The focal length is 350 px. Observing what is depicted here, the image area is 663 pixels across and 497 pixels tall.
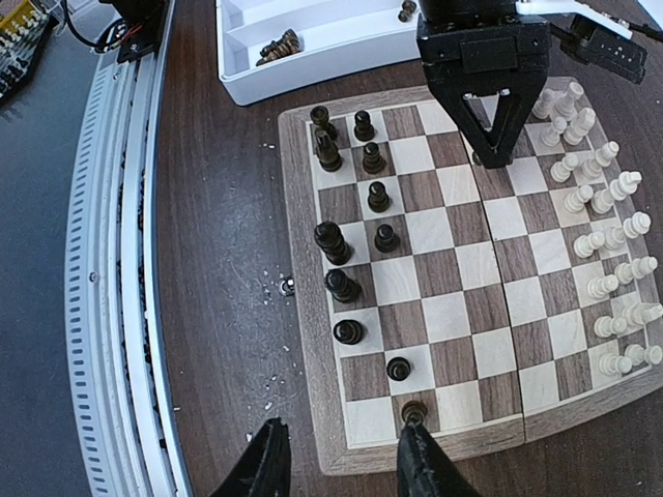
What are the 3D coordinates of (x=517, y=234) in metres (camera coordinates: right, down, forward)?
(0.129, -0.008, 0.230)

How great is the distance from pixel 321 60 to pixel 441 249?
0.199 m

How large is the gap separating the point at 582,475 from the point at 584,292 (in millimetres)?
155

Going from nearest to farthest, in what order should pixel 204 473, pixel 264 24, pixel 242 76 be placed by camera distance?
pixel 204 473
pixel 242 76
pixel 264 24

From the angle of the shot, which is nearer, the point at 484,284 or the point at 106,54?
the point at 484,284

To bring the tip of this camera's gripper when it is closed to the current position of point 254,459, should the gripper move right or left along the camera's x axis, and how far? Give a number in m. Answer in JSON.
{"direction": "left", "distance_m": 0.021}

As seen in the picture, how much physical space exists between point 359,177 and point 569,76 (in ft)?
0.867

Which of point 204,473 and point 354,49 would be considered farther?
point 354,49

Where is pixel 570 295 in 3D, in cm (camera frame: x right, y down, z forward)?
(16.7, 3.6, 21.3)

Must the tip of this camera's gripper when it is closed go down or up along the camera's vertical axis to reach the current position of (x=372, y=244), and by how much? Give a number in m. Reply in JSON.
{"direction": "up", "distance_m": 0.055}

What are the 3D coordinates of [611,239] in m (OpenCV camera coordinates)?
(0.205, -0.005, 0.207)

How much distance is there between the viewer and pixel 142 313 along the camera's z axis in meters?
0.284

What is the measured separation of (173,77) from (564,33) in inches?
15.54

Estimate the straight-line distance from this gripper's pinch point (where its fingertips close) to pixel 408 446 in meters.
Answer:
0.022

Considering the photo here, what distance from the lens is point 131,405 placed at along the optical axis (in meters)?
0.261

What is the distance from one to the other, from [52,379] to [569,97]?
0.568 m

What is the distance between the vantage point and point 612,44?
0.130 metres

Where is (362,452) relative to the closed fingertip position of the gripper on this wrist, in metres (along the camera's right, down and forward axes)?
(0.015, 0.084, 0.115)

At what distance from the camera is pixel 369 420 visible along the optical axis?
213 millimetres

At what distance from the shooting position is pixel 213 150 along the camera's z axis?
0.315 meters

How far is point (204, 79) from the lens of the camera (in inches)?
13.59

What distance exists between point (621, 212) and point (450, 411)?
0.684 ft

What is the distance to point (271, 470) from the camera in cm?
7.2

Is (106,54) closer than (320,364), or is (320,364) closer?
(320,364)

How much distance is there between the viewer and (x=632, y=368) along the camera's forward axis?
0.620 ft

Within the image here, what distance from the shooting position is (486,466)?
212 millimetres

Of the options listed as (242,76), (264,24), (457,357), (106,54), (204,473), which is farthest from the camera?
(106,54)
